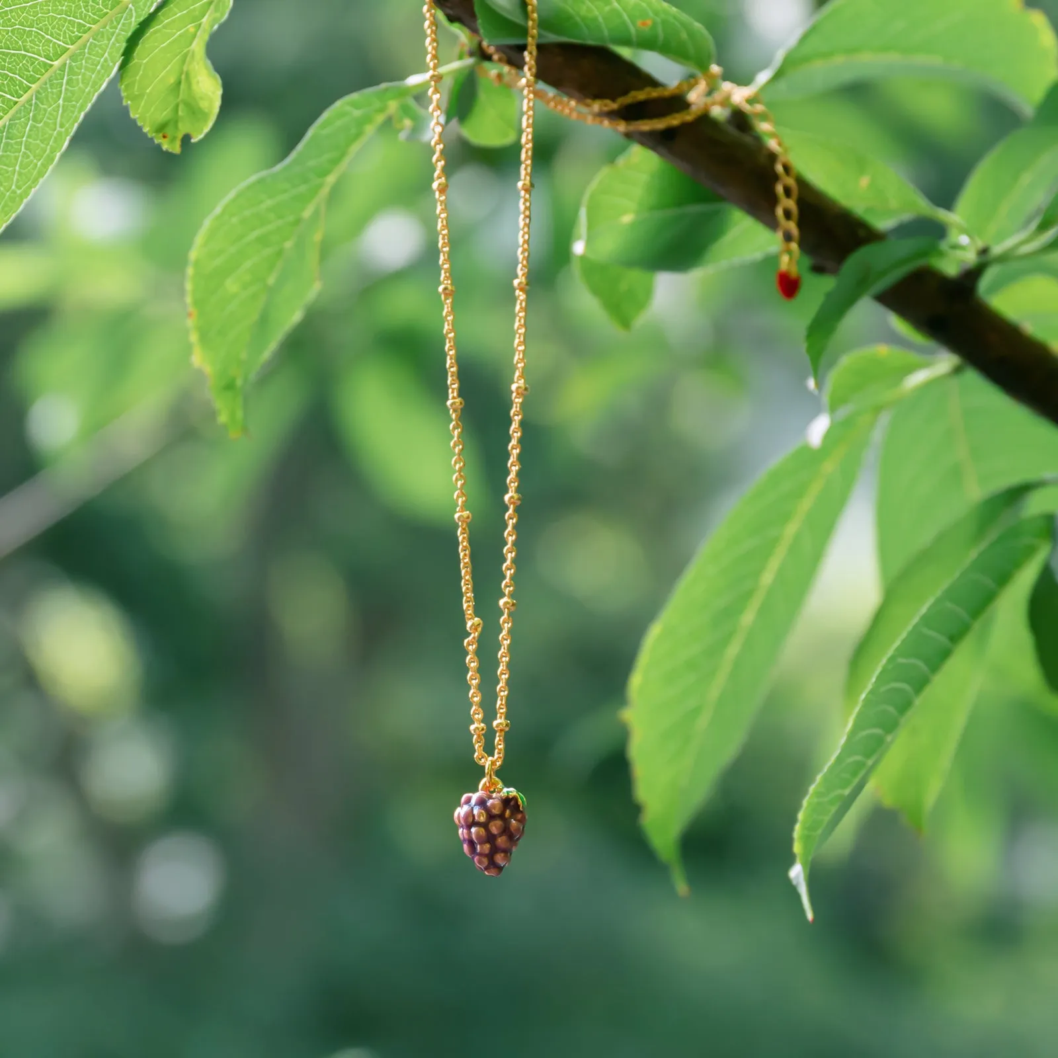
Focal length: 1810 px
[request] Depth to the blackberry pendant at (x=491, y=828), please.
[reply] The distance from the camera to the blackberry pendant at (x=491, y=828) is 10.0 in.
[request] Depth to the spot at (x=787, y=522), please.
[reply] The distance from the camera to the spot at (x=787, y=522) is 11.2 in.
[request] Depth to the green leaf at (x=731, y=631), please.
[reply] The distance from the camera to the green leaf at (x=731, y=631) is 11.1 in.
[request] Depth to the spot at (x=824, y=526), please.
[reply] The distance from the camera to the spot at (x=824, y=526) is 11.2 in.
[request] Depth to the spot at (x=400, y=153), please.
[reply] The distance from the camera to the spot at (x=400, y=153) is 14.8 in.
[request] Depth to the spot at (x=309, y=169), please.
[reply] The distance from the camera to the spot at (x=309, y=169) is 9.8 in.
